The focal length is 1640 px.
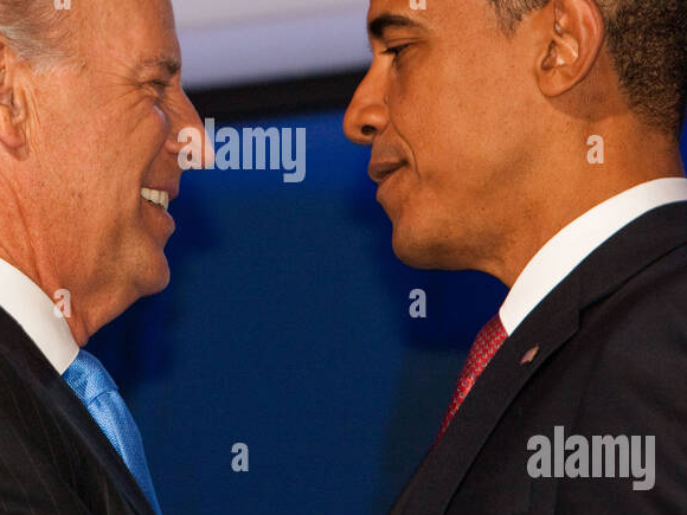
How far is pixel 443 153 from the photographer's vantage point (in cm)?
260

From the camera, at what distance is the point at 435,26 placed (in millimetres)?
2570

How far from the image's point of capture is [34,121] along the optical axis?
105 inches

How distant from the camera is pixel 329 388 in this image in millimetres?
3174

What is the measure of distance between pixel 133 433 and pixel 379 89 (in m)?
0.74

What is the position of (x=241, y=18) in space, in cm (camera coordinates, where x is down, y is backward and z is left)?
(-46, -316, 20)

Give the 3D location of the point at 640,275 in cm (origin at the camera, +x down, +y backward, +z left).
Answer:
(2, -227, -40)

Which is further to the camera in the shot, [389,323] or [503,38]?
[389,323]

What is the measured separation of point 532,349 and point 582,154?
336 mm

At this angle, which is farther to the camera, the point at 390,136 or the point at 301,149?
the point at 301,149

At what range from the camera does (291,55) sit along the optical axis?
3.16 m

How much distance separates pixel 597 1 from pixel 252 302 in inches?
41.5

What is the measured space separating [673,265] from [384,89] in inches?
25.8

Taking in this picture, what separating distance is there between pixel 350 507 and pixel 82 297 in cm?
75

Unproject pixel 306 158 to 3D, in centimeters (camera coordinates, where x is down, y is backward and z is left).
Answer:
(-20, -321, 7)

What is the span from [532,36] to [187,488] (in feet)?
4.01

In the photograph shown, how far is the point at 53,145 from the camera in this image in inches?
106

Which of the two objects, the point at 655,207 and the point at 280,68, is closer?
the point at 655,207

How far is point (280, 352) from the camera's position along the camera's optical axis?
319 centimetres

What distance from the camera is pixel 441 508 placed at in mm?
2241

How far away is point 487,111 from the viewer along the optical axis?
2548 millimetres
